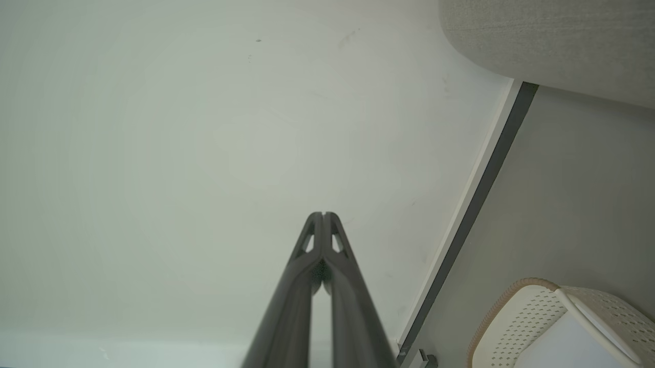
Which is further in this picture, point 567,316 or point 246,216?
point 246,216

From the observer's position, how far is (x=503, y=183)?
62.2cm

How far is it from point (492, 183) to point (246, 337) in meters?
0.985

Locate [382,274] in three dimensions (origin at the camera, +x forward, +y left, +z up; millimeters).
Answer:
(817, -186, -232)

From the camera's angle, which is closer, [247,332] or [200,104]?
[200,104]

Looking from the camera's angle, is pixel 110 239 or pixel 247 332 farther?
pixel 247 332

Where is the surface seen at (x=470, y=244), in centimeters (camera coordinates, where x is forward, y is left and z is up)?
(73.3, -42.9, -12.1)

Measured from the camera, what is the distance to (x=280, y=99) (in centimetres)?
51.8

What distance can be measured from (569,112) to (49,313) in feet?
5.244

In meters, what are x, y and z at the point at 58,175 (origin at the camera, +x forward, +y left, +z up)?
(0.569, 0.636, 0.069)

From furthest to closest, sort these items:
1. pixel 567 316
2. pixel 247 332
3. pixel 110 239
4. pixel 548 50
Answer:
pixel 247 332, pixel 110 239, pixel 567 316, pixel 548 50

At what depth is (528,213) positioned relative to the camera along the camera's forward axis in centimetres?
54.7

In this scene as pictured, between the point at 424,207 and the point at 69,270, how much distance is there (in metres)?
1.068

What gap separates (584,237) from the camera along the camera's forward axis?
1.403 feet

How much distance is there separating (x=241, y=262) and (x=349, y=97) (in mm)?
550

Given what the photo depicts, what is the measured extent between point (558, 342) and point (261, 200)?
0.668m

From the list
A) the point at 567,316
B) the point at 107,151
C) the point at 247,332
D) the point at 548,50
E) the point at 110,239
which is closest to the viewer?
the point at 548,50

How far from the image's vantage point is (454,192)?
2.191 feet

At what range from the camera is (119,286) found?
774 millimetres

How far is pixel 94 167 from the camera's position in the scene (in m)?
0.568

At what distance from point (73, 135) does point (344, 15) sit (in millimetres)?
623

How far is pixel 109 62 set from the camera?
18.12 inches

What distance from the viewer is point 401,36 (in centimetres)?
47.0
